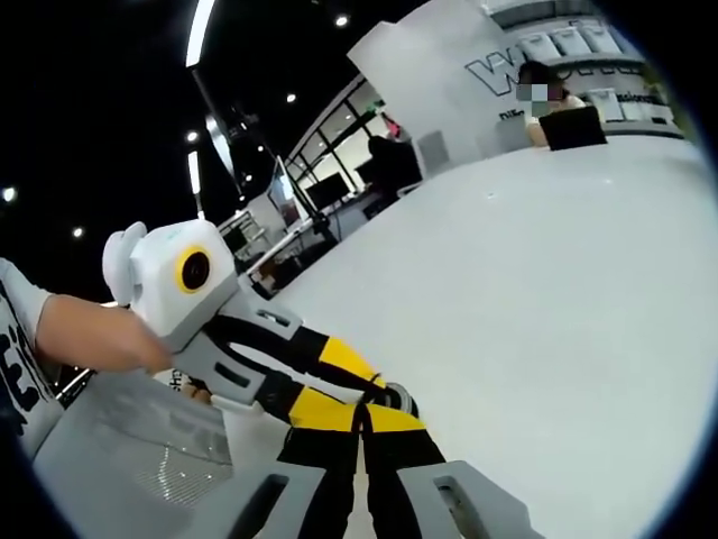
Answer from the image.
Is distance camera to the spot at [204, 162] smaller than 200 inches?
Yes.
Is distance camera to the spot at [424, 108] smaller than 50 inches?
No.
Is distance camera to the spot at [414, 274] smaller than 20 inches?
Yes.
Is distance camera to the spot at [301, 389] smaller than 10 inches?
Yes.
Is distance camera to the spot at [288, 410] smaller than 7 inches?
Yes.
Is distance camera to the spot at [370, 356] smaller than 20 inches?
Yes.
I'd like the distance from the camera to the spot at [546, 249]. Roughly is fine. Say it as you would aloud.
Seven inches.
